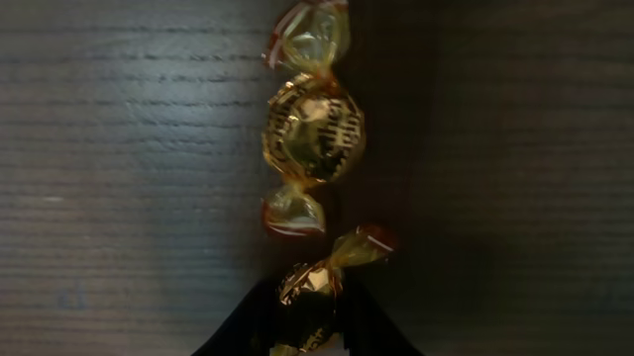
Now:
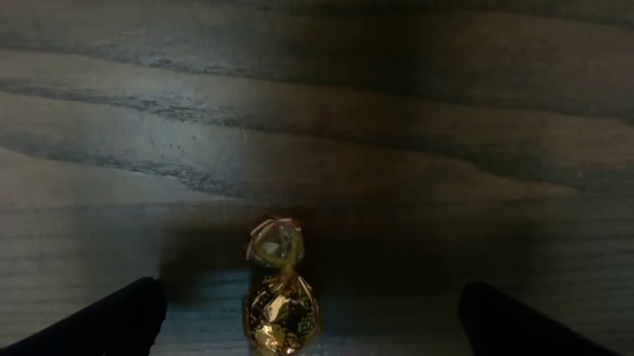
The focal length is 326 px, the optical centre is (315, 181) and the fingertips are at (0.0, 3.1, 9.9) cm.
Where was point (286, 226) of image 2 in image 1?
[324, 13]
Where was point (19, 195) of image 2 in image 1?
out of view
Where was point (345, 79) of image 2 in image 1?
out of view
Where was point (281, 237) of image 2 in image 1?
[317, 31]
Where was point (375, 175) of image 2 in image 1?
out of view
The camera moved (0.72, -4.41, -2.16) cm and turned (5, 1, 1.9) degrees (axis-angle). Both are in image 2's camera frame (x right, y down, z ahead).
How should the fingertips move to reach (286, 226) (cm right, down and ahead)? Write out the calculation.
Same point in image 1: (324, 13)
Lens distortion: small
Corrected for the turn = (324, 13) rotated by (-5, -1, -1.9) degrees = (313, 47)
Disparity in y = 47 - 226 = -179 px
Pixels from centre = 47 - 181 = -134 px
Depth = (focal length * move down - pixels from centre * move ahead) / disparity = (326 * (-4.41) - (-134) * (-2.16)) / (-179) = (-1437.66 - 289.44) / (-179) = -1727.1 / (-179) = 9.6 cm
Right of the camera = (x - centre x) * depth / focal length = (286 - 315) * 9.6 / 326 = -0.9 cm
Down from the camera = (y - centre y) * depth / focal length = (226 - 181) * 9.6 / 326 = 1.3 cm
Offset = (right, down, depth) - fingertips = (-0.9, 1.3, 9.6) - (0.0, 3.1, 9.9) = (-0.9, -1.8, -0.3) cm
Between the fingers? maybe
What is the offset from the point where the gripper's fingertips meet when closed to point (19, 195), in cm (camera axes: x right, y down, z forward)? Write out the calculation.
Same point in image 1: out of view, so can't triangulate
Depth ≈ 9.5 cm
Right of the camera = (x - centre x) * depth / focal length = (19 - 315) * 9.5 / 326 = -8.6 cm
Down from the camera = (y - centre y) * depth / focal length = (195 - 181) * 9.5 / 326 = 0.4 cm
Offset = (right, down, depth) - fingertips = (-8.6, 0.4, 9.5) - (0.0, 3.1, 9.9) = (-8.6, -2.7, -0.4) cm
Between the fingers? no
